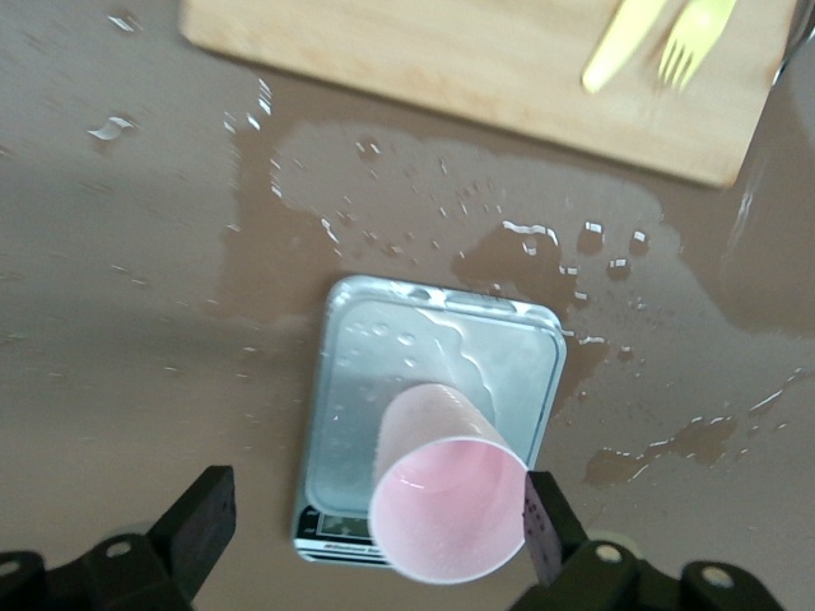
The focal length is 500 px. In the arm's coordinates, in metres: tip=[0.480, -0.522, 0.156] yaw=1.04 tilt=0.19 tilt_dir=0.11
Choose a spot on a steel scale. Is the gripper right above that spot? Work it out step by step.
Steel scale: at (371, 369)
Where the gripper would land: (368, 367)
Gap right in the image ≈ 0.001 m
Gap up in the image ≈ -0.002 m
Image right, in the arm's axes = (cos(yaw), sin(yaw)) = (cos(1.04), sin(1.04)) = (0.506, 0.862)
Image up, in the arm's axes = (-sin(yaw), cos(yaw)) = (-0.862, 0.506)
Move = gap right × image right + gap up × image up = 0.001 × (0.506, 0.862) + (-0.002) × (-0.862, 0.506) = (0.002, 0.000) m
Goal = tip + move = (0.480, -0.522) + (0.002, 0.000) = (0.482, -0.522) m
Distance to move = √(0.002² + 0.000²) = 0.002 m
Lined up (within 0.02 m)? 0.002 < 0.02, so yes
